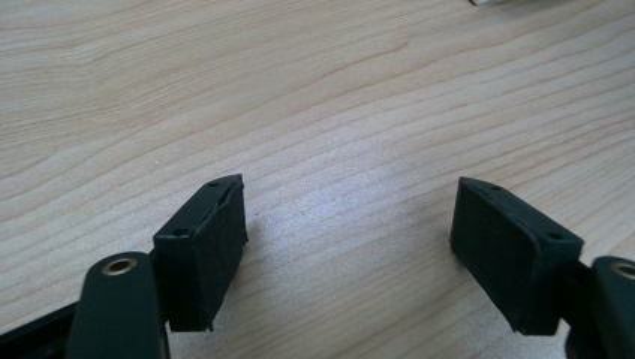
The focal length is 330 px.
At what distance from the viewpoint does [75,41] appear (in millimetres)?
153

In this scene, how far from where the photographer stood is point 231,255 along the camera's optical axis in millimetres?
80

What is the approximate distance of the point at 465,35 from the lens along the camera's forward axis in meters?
0.16

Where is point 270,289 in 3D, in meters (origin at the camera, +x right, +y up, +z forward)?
(-0.014, -0.034, 0.099)

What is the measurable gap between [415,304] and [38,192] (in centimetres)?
13.3

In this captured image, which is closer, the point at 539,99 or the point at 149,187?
the point at 149,187

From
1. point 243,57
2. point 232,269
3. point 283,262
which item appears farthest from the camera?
point 243,57

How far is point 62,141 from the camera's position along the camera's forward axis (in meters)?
0.12

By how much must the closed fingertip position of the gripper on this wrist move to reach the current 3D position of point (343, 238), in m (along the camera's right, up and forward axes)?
(-0.002, -0.013, -0.005)

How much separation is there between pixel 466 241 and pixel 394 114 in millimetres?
65

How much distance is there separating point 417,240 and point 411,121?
5.0 cm

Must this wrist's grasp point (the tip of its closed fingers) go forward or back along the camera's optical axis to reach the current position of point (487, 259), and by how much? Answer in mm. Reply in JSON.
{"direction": "back", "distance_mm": 36}

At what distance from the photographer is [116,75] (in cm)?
14.2

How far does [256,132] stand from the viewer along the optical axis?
5.03 inches

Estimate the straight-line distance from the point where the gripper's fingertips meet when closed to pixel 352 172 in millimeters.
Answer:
12

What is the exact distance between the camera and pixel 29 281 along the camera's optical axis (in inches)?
3.88

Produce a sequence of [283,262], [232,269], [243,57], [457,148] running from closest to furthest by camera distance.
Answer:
1. [232,269]
2. [283,262]
3. [457,148]
4. [243,57]

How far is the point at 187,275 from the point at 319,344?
0.155ft

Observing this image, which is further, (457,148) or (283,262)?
(457,148)

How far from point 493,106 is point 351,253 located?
0.09m

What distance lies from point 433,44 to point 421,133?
0.06m

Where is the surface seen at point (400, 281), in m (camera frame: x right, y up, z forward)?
(0.026, -0.032, 0.100)

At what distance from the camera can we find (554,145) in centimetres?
12.7

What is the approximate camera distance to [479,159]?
123 mm

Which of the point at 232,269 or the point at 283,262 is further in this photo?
the point at 283,262

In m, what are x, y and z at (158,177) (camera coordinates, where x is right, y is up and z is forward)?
(-0.057, 0.001, 0.117)

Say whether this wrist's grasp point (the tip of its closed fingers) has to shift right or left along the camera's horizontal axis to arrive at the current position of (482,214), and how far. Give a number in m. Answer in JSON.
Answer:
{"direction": "right", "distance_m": 0.030}
